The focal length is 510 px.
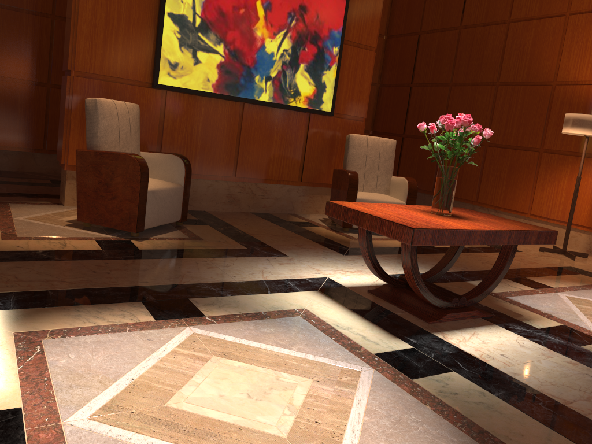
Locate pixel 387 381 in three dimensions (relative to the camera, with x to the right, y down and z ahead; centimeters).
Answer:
(35, 70, 198)

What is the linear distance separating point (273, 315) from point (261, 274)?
2.28ft

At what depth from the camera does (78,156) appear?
3749mm

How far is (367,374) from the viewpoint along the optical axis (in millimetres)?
2022

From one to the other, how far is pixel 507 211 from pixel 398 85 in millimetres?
2900

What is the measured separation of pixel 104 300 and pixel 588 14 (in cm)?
594

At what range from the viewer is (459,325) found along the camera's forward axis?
2.74 m

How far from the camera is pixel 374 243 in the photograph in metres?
4.68

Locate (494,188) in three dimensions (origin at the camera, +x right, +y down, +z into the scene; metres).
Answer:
(2.60, -0.17, 6.71)

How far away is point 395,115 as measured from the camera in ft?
27.5

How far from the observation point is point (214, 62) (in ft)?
15.9

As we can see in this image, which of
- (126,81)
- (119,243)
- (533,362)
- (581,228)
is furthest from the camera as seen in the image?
(581,228)

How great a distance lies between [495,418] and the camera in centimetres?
181

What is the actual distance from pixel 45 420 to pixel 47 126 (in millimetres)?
5549

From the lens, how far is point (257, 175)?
5.38m

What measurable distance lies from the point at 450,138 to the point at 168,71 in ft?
9.23

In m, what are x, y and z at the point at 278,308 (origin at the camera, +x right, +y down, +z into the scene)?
(-0.09, 0.55, 2.64)

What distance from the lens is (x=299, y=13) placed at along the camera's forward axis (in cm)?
521

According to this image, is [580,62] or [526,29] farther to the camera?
[526,29]

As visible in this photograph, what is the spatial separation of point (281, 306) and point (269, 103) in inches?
118

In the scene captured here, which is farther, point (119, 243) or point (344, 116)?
point (344, 116)

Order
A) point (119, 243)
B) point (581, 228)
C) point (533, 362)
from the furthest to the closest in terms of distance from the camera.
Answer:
point (581, 228) → point (119, 243) → point (533, 362)
